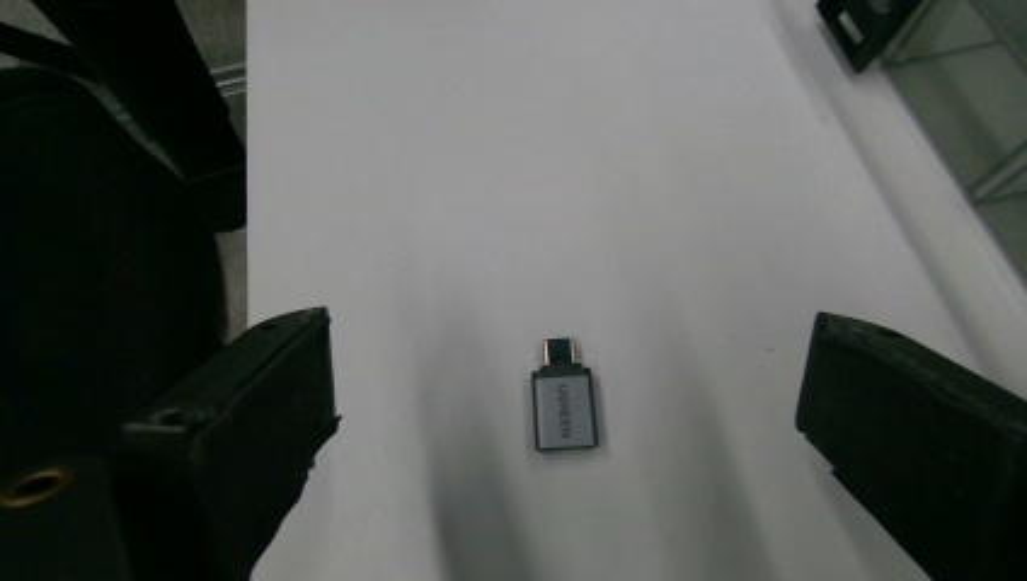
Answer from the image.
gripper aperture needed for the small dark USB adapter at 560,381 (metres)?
0.013 metres
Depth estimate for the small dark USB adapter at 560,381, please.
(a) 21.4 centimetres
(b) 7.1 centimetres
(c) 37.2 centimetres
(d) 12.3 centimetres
d
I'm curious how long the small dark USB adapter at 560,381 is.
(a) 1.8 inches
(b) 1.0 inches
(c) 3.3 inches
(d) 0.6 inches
b
